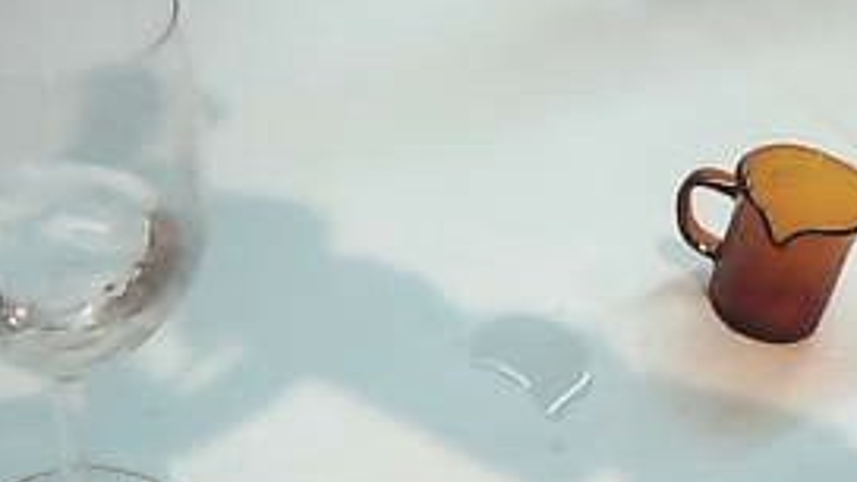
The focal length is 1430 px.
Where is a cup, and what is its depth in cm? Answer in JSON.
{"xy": [808, 203], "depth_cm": 59.3}
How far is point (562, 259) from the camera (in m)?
0.609
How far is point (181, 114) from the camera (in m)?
0.331
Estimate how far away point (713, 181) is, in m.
0.590
